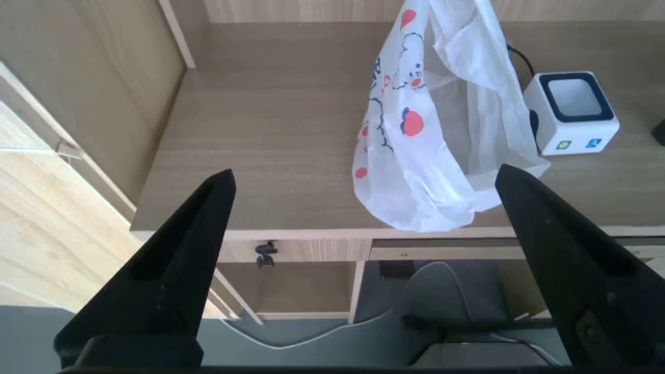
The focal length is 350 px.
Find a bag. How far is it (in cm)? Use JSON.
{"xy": [426, 156], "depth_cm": 36.4}
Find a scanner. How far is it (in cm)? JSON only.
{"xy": [572, 109], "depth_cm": 49.2}
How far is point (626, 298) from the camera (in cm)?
7.2
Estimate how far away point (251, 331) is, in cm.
106.4
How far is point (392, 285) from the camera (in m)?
1.135
